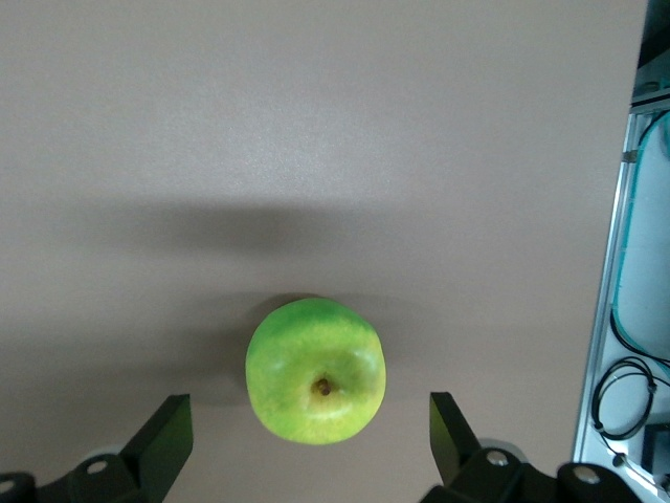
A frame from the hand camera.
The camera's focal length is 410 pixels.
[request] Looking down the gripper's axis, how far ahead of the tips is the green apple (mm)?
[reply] About 51 millimetres
